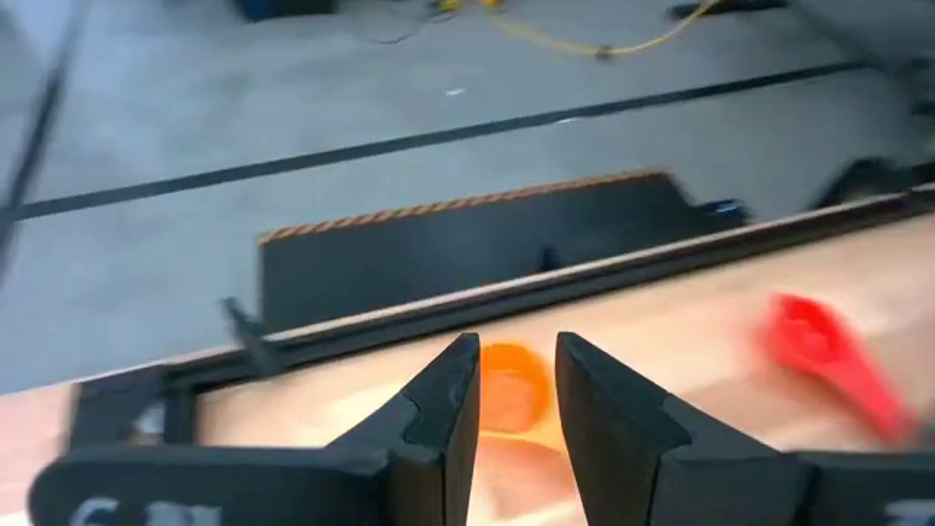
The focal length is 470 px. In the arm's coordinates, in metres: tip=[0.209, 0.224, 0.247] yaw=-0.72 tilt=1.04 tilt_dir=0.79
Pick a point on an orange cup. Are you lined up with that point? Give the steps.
Orange cup: at (510, 393)
Where the gripper would land if it went straight down: below the image
Gap right in the image ≈ 0.044 m
Gap up in the image ≈ 0.105 m
Image right, in the arm's axes = (cos(yaw), sin(yaw)) = (cos(-0.72), sin(-0.72)) = (0.752, -0.659)
Image up, in the arm's axes = (-sin(yaw), cos(yaw)) = (0.659, 0.752)
Move = gap right · image right + gap up · image up = 0.044 · (0.752, -0.659) + 0.105 · (0.659, 0.752) = (0.102, 0.050) m
New position = tip + move = (0.209, 0.224) + (0.102, 0.050) = (0.311, 0.274) m
Length of the move = √(0.102² + 0.050²) = 0.114 m
Lined up (within 0.02 m)? 0.114 ≥ 0.02, so no
